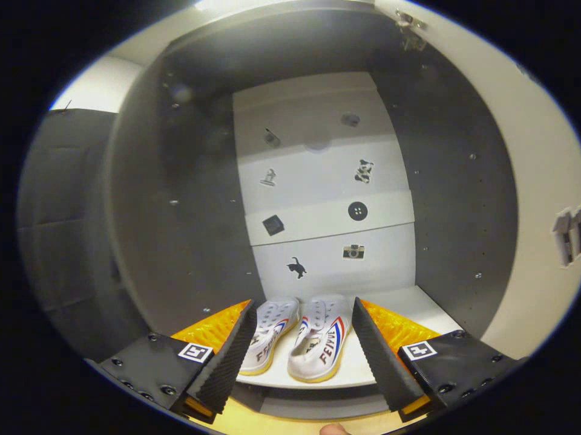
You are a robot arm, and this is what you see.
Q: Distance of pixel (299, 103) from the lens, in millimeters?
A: 377 mm
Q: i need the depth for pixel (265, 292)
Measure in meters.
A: 0.402 m
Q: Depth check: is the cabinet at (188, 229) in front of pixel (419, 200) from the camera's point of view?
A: yes
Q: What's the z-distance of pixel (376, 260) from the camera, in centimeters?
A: 35.6 cm
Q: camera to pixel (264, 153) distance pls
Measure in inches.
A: 15.6 in
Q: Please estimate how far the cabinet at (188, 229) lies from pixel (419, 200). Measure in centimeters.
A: 38.4 cm
